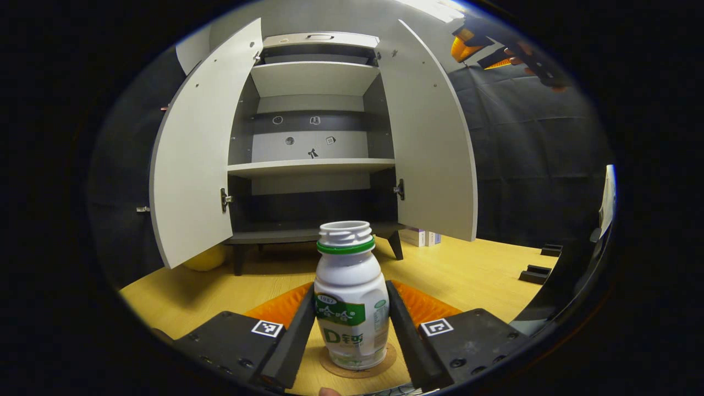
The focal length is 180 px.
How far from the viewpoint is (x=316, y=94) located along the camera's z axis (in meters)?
0.67

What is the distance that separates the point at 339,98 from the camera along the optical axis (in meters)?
0.71

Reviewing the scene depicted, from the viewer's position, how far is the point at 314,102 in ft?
2.23

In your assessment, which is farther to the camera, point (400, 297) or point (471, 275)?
point (471, 275)

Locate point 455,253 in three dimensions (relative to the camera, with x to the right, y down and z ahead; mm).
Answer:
(339, 195, 479)

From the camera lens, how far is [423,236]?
580 mm

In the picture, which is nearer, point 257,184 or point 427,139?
point 427,139

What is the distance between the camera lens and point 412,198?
16.44 inches

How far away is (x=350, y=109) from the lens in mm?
725

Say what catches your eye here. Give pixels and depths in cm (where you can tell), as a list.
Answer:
- grey cabinet (313, 99): 67.4 cm
- small white drink bottle (351, 308): 9.3 cm
- yellow wooden tabletop (467, 275): 33.1 cm
- round cork coaster (359, 373)

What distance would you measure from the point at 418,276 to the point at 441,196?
230 millimetres

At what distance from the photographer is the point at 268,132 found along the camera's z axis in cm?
63.4

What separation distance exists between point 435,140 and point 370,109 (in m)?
0.45

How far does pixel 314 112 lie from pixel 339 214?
0.52 meters

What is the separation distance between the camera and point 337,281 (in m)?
0.10

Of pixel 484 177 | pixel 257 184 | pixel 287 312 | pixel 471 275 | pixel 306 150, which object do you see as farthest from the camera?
pixel 484 177

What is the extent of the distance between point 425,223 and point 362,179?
0.40 metres

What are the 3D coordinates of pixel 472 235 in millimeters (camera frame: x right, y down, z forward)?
(215, 70, 255)
